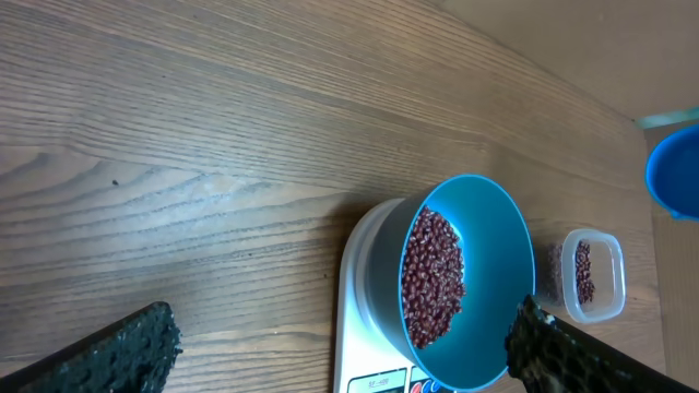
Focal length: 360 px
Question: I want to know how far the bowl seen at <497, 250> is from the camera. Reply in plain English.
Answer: The bowl seen at <497, 250> appears at a camera distance of 0.345 metres.

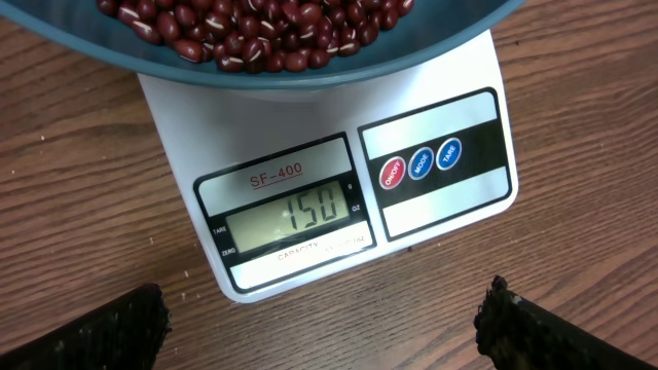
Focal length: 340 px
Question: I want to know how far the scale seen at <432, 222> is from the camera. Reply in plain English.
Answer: The scale seen at <432, 222> appears at a camera distance of 0.161 metres.

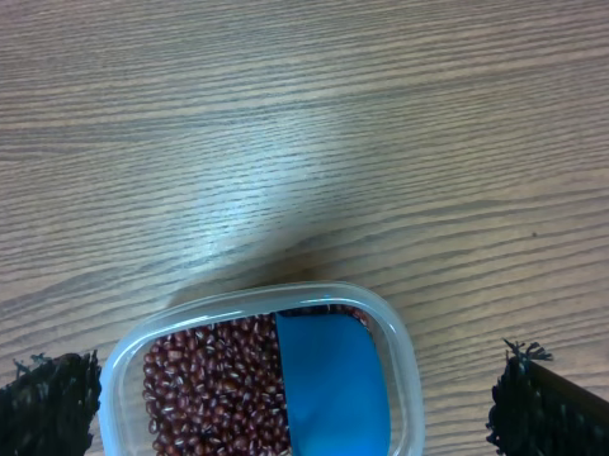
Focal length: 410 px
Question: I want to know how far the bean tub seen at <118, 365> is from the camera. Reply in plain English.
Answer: The bean tub seen at <118, 365> appears at a camera distance of 0.199 metres.

